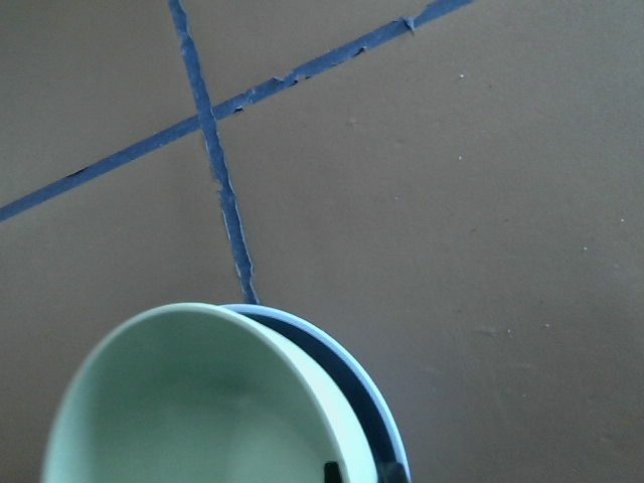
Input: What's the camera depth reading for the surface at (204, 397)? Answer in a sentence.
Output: I'd say 8.0 inches.
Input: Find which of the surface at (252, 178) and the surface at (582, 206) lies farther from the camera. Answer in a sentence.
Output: I'd go with the surface at (252, 178).
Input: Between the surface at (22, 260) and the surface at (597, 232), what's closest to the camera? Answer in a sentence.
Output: That would be the surface at (597, 232).
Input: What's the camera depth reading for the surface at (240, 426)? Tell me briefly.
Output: Estimated at 8.0 inches.
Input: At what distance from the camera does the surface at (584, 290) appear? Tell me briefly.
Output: Close to 8.0 inches.
